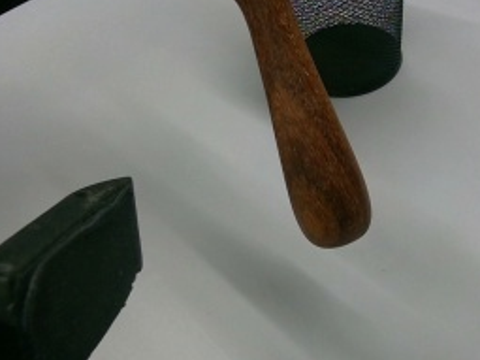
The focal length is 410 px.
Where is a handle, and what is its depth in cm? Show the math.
Pixel: (330, 200)
Edges: (273, 122), (333, 105)
Size in pixels = √((333 − 273)² + (122 − 105)²) = 62 px
Real size ≈ 2.3 cm
Distance from the camera = focal length × real size / size in pixels = 410 × 2.3 / 62 = 15.2 cm
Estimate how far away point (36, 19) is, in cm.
43.5
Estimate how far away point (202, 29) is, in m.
0.374
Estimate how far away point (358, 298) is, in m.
0.197
